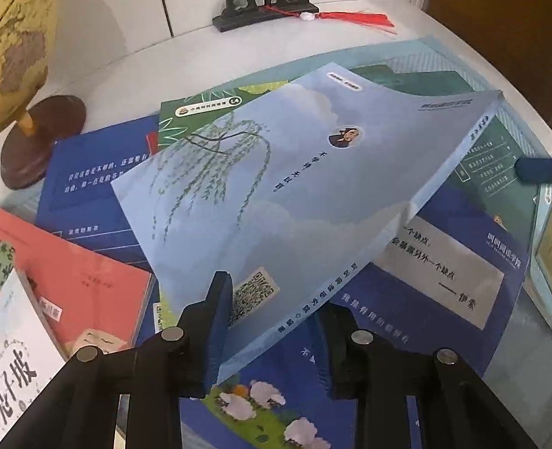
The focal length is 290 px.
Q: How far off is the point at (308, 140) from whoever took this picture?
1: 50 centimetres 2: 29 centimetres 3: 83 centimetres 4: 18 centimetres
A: 4
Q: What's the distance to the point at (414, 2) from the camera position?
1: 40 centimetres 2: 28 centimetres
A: 1
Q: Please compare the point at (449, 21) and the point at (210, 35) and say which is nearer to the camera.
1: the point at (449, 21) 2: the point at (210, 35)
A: 2
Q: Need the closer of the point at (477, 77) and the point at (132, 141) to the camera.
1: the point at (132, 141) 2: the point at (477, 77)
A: 1
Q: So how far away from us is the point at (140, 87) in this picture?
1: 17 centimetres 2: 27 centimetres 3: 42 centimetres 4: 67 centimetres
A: 2
